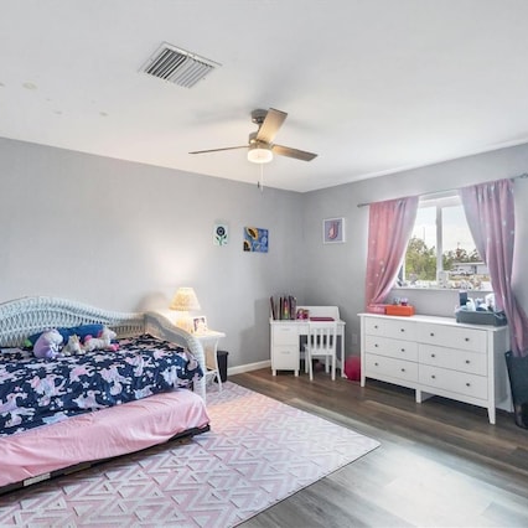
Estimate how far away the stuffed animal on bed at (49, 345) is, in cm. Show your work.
Edge pixels: (33, 343), (62, 343)
Physical span ≈ 23.0 cm
Apparent span = 62 − 33 = 29 px
Focal length ≈ 370 px
Distance = focal length × physical span ÷ apparent span = 370 × 23.0 ÷ 29 = 293.4 cm
